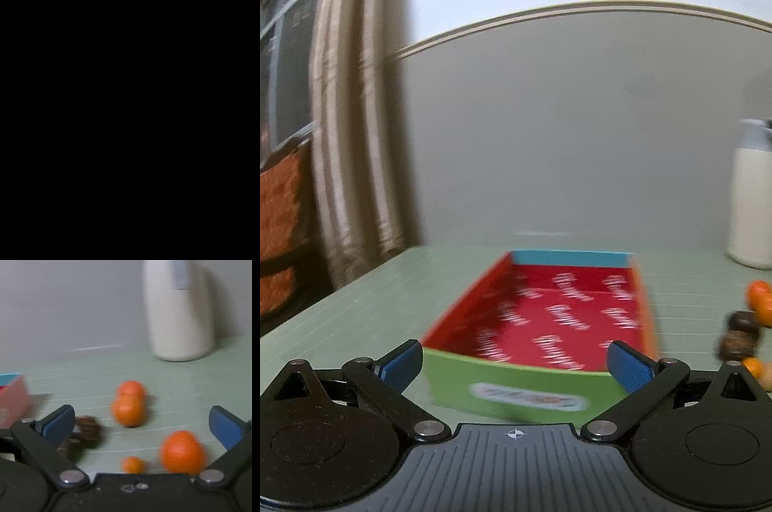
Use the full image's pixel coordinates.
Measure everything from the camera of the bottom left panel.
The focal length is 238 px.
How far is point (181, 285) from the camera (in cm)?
37.8
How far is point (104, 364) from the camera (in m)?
0.533
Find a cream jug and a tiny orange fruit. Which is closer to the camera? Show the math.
Cream jug: at (177, 314), depth ~ 44.0 cm
Tiny orange fruit: at (132, 465), depth ~ 20.7 cm
Compare the depths: 20.7 < 44.0
Answer: tiny orange fruit
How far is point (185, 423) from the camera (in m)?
0.284
